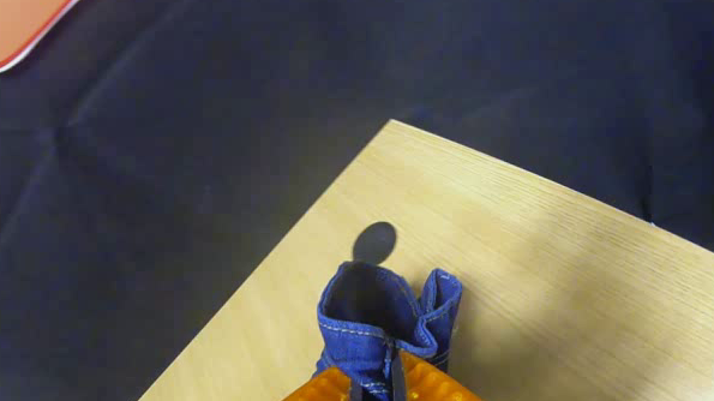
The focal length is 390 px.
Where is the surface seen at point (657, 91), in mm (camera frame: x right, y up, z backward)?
(470, 192, -438)

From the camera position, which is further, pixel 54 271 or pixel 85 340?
pixel 85 340

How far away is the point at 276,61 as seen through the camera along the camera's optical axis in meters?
0.341

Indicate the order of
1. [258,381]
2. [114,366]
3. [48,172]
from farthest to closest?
[114,366] → [258,381] → [48,172]

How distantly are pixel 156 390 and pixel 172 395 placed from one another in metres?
0.057

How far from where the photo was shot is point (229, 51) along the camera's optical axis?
1.019 ft

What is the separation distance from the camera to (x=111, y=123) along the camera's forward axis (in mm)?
283

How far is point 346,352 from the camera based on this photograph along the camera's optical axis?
0.127 m

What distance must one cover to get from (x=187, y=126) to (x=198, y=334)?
0.330 meters

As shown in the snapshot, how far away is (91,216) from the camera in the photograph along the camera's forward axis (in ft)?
1.032

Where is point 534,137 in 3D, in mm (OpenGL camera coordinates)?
(280, 112, -547)

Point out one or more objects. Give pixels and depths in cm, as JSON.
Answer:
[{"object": "tabletop", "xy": [617, 330], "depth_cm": 18.0}]

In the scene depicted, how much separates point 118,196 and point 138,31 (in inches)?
7.00

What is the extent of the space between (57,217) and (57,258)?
5.8cm

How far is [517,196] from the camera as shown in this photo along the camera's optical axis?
281 mm

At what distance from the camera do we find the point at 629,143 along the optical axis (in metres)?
0.514

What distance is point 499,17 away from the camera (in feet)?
1.411

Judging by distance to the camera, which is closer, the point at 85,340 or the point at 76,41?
the point at 76,41
